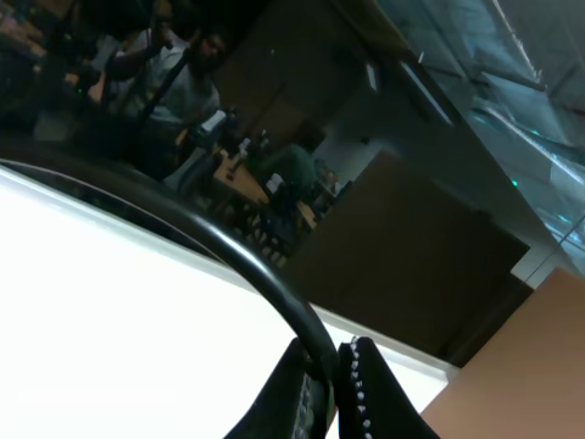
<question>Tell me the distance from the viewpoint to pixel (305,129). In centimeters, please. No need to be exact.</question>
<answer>About 60 centimeters.</answer>
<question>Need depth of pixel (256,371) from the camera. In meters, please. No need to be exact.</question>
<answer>About 0.72 meters.</answer>
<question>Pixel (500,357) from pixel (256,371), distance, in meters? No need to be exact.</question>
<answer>About 0.61 meters.</answer>
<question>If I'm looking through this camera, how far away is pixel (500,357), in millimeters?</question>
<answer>About 926 millimeters.</answer>
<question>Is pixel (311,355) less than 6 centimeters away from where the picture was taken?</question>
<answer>No.</answer>
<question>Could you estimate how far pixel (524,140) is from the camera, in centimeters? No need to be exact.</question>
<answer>About 305 centimeters.</answer>
